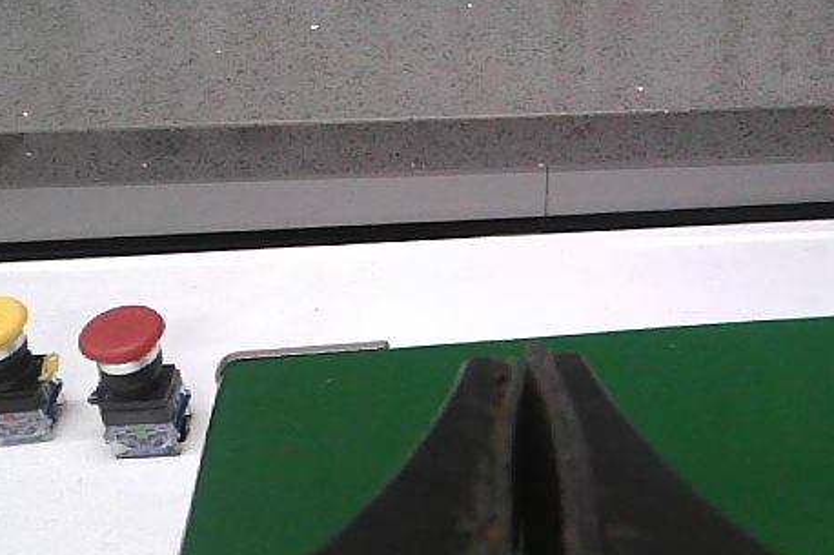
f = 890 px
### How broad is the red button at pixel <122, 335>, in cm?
about 3.7 cm

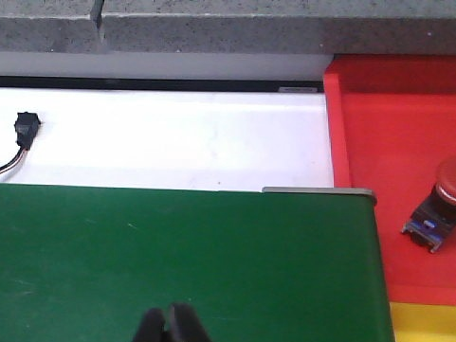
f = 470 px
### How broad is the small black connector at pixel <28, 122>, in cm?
about 2.2 cm

